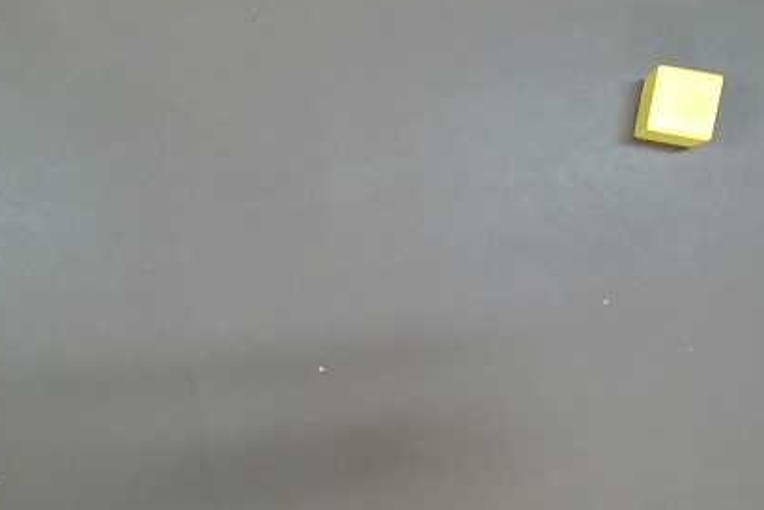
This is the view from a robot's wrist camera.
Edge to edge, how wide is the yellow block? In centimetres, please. 5.6
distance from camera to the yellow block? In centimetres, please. 52.9
